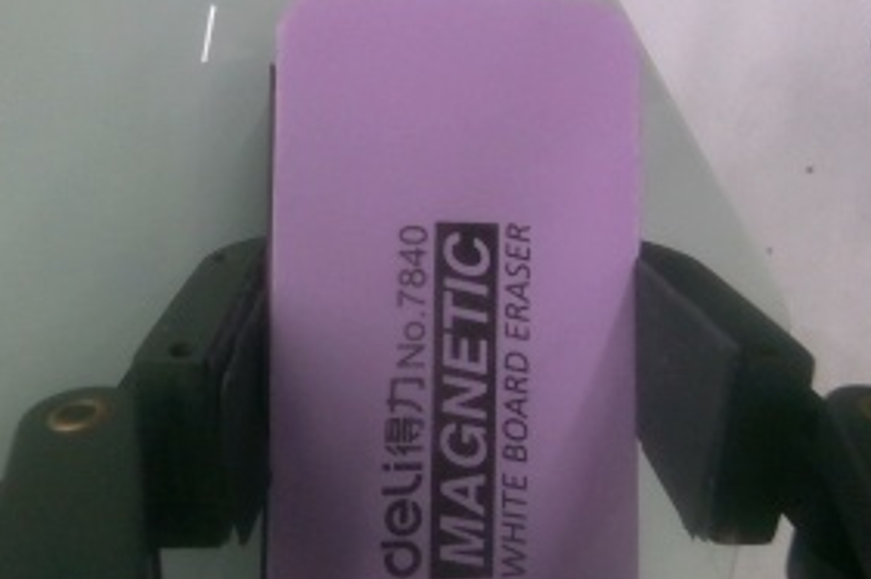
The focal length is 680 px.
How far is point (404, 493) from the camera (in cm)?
7.5
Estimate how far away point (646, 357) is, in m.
0.081
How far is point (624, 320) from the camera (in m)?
0.082
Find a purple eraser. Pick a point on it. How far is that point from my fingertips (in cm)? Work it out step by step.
Where the fingertips would meet: pixel (435, 292), depth ≈ 11.4 cm
Purple eraser: pixel (454, 249), depth ≈ 7.8 cm
Forward = object depth - fingertip depth = 7.8 - 11.4 = -3.6 cm
Right of the fingertips ≈ -0.1 cm
Down from the fingertips ≈ -0.7 cm
Total distance = √(forward² + right² + down²) = √((-3.6)² + (-0.1)² + (-0.7)²) = 3.7 cm
